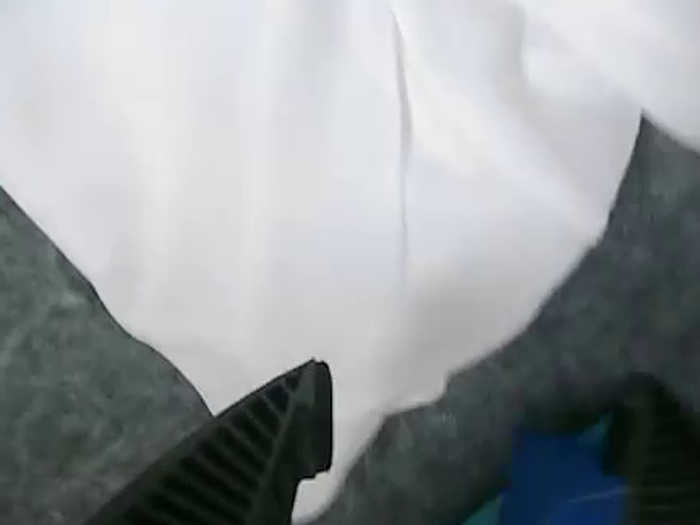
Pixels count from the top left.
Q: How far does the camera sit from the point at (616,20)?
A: 173mm.
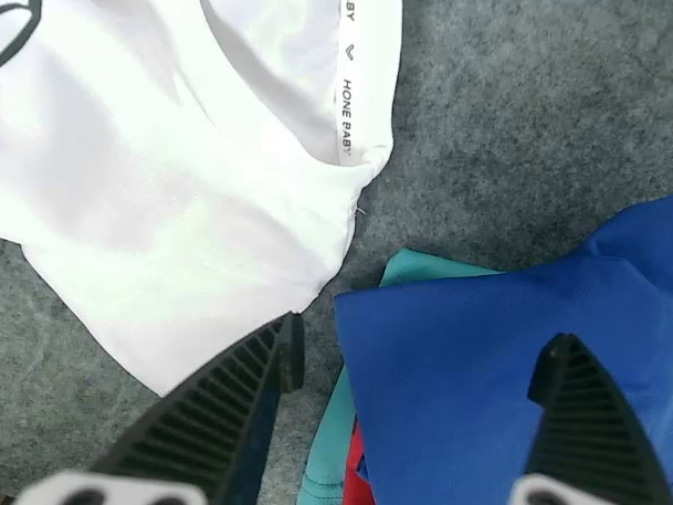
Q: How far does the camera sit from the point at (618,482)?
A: 77mm.
